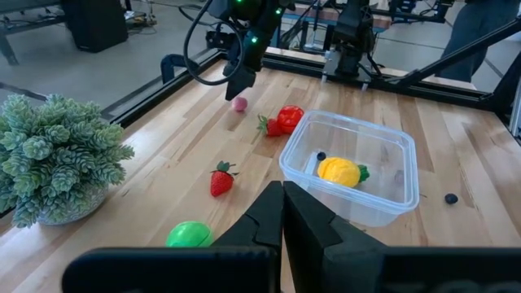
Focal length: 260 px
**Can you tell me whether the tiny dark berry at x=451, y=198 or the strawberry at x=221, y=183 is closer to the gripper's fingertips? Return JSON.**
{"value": "strawberry"}

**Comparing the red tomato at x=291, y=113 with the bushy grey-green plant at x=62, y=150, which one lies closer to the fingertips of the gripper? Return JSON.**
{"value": "bushy grey-green plant"}

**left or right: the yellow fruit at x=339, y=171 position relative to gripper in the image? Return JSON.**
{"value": "right"}

